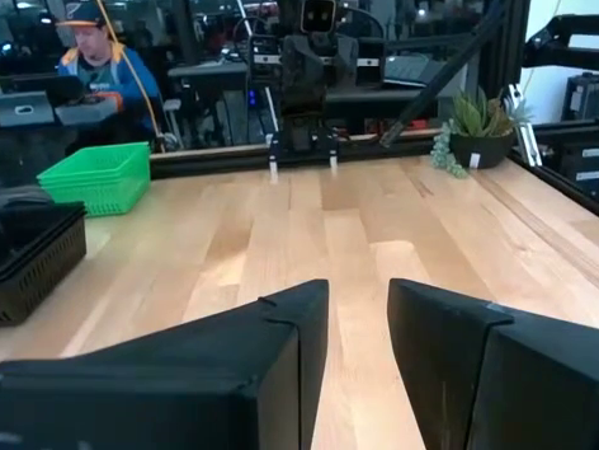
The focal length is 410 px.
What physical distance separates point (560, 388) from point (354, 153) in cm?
70.1

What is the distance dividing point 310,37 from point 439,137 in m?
0.271

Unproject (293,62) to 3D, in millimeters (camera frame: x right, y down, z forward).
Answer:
(-7, -211, 539)

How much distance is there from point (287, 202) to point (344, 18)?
0.862 ft

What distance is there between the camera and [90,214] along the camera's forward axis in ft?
1.946

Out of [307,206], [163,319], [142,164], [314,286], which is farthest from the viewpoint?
[142,164]

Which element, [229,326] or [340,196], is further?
[340,196]

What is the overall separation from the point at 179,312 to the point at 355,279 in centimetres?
16.8

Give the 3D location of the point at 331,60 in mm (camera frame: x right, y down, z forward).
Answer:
(42, -209, 522)

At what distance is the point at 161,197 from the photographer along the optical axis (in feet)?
2.049

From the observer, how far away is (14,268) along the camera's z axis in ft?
1.225

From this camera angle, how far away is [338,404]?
275 millimetres

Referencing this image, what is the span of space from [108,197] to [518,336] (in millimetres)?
611

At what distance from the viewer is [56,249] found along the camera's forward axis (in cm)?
42.9

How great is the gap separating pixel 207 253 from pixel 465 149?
42.5cm

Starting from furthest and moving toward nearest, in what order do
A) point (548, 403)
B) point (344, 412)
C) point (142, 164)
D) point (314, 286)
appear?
point (142, 164), point (344, 412), point (314, 286), point (548, 403)

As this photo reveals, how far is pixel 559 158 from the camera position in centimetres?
71.0

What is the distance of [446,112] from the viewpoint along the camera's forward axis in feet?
2.443

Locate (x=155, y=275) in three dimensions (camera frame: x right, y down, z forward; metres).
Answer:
(-0.148, 0.052, 0.431)

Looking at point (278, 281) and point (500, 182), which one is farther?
point (500, 182)

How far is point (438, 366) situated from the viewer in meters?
0.075

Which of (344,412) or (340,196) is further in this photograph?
(340,196)

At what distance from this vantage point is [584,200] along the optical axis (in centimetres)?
52.2
